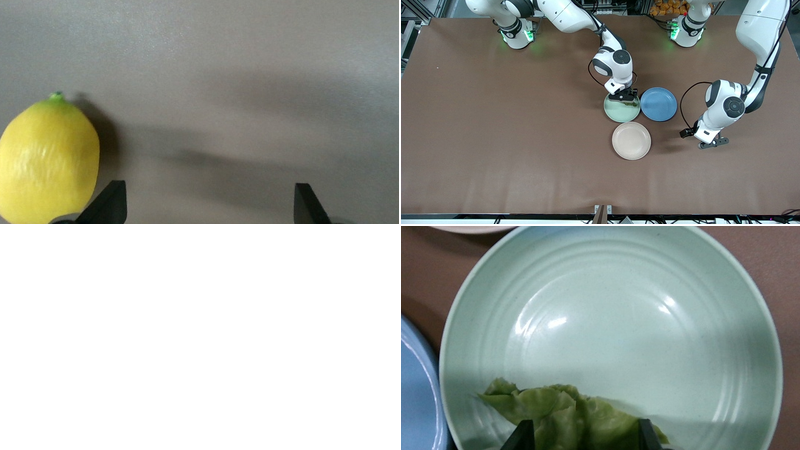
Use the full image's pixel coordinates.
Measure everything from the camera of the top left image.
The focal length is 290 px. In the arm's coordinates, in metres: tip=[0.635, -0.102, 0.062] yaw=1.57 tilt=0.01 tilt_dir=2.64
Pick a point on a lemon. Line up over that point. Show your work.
Lemon: pixel (44, 163)
Spot straight below the gripper: (215, 159)
Offset right in the picture: about -0.102 m
Offset up in the picture: about 0.017 m
Picture right, in the arm's axes = (cos(yaw), sin(yaw)) = (cos(1.57), sin(1.57)) = (0.001, 1.000)
Picture up, in the arm's axes = (-sin(yaw), cos(yaw)) = (-1.000, 0.001)
Move = offset right * picture right + offset up * picture up = -0.102 * (0.001, 1.000) + 0.017 * (-1.000, 0.001) = (-0.017, -0.102) m
Goal = tip + move = (0.635, -0.102) + (-0.017, -0.102) = (0.618, -0.204) m
Distance to move = sqrt((-0.017)^2 + (-0.102)^2) = 0.103 m
Lined up before moving (within 0.02 m)? 0.103 >= 0.02, so no
